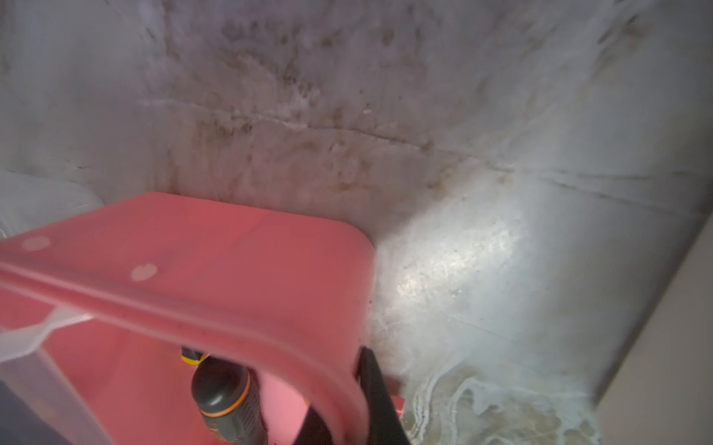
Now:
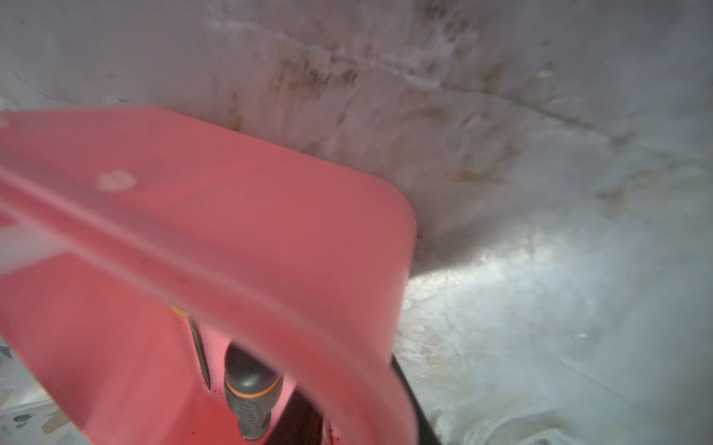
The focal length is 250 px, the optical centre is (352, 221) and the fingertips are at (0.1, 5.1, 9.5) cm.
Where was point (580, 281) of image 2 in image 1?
[440, 250]
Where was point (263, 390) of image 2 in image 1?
[232, 404]
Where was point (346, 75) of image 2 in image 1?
[244, 127]
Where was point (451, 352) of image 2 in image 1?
[378, 328]
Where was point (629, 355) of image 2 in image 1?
[491, 300]
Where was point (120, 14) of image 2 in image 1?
[71, 104]
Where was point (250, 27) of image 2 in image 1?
[170, 102]
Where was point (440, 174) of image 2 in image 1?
[326, 188]
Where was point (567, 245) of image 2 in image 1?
[423, 224]
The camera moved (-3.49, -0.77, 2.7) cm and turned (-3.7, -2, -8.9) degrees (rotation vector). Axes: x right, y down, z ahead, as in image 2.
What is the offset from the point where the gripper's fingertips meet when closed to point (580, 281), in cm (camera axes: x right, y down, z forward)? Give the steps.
In image 1: (440, 250)
Lens distortion: small
Without the rotation = (440, 250) rotated by (3.7, 2, 8.9) degrees = (445, 248)
Parallax in x = 445 - 580 = -135 px
Pixels from centre = 445 - 352 = 93 px
Depth = (focal length · move right - pixels from centre · move ahead) / parallax = (250 · (-3.49) - 93 · 2.7) / (-135) = (-872.5 - 251.1) / (-135) = -1123.6 / (-135) = 8.3 cm
Right of the camera = (x - centre x) · depth / focal length = (580 - 352) · 8.3 / 250 = 7.6 cm
Down from the camera = (y - centre y) · depth / focal length = (281 - 221) · 8.3 / 250 = 2.0 cm
From the fingertips = (right, down, depth) - fingertips = (7.6, 2.0, 8.3) - (0.1, 5.1, 9.5) = (7.5, -3.1, -1.2) cm
Between the fingers? no
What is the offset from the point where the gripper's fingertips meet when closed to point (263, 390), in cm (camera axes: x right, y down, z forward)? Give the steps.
In image 1: (232, 404)
Lens distortion: small
Without the rotation = (232, 404) rotated by (3.7, 2, 8.9) degrees = (223, 359)
Parallax in x = 223 - 263 = -40 px
Pixels from centre = 223 - 352 = -129 px
Depth = (focal length · move right - pixels from centre · move ahead) / parallax = (250 · (-3.49) - (-129) · 2.7) / (-40) = (-872.5 - (-348.3)) / (-40) = -524.2 / (-40) = 13.1 cm
Right of the camera ≈ -4.7 cm
Down from the camera ≈ 8.3 cm
From the fingertips = (right, down, depth) - fingertips = (-4.7, 8.3, 13.1) - (0.1, 5.1, 9.5) = (-4.8, 3.2, 3.6) cm
Between the fingers? no
